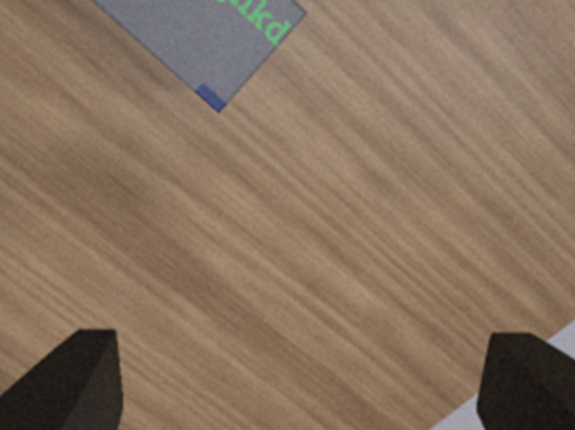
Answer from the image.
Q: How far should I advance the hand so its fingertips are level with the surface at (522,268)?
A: 13.6 cm
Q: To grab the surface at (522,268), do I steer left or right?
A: right
